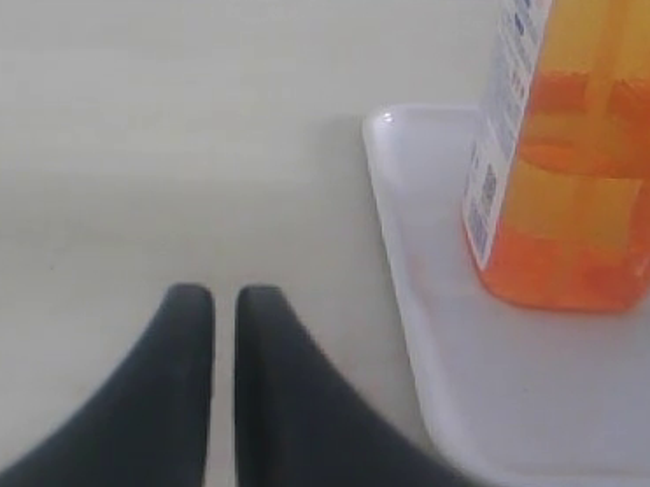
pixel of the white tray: (468, 379)
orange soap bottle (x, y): (626, 63)
